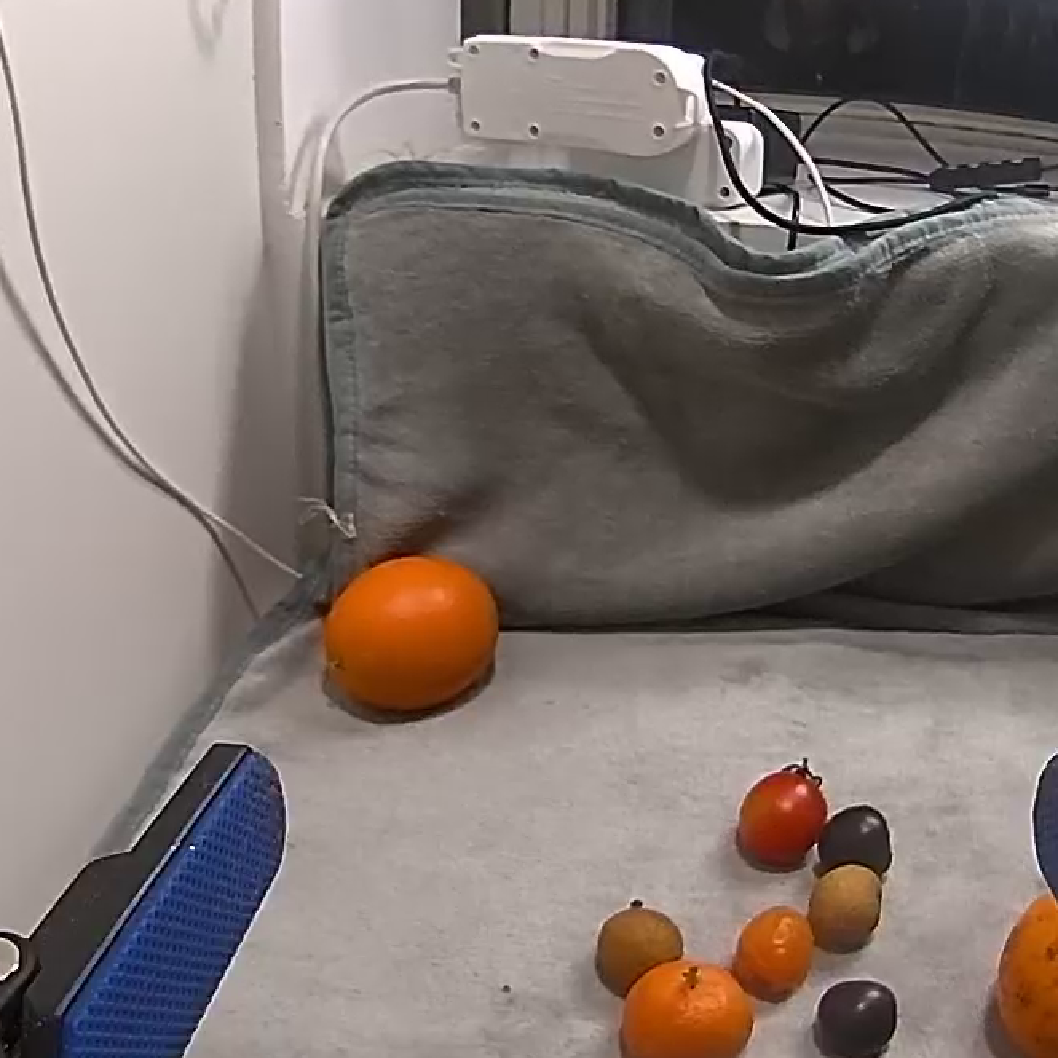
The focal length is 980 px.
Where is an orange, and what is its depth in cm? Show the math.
Pixel: (417, 626)
Edge pixels: (323, 634), (497, 634)
Apparent size = 497 - 323 = 174 px
Real size ≈ 7.3 cm
Depth = focal length · real size / apparent size = 980 · 7.3 / 174 = 41.1 cm
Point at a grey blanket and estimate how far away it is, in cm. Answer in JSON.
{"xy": [1028, 417], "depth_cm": 42.3}
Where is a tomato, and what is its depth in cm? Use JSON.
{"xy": [779, 813], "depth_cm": 32.8}
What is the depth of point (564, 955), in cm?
28.9
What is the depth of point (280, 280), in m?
0.457
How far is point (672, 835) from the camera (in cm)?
34.5
